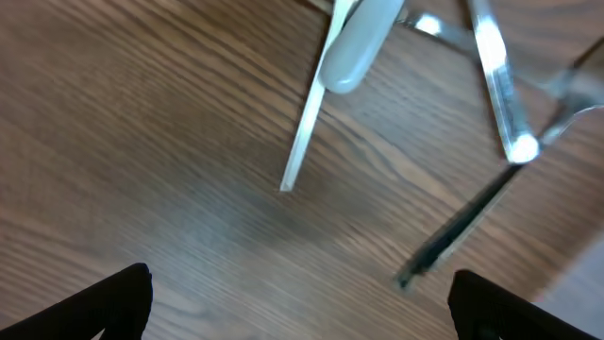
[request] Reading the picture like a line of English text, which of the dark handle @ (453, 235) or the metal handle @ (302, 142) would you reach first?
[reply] the metal handle
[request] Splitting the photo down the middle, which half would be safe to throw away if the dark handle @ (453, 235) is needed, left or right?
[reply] left
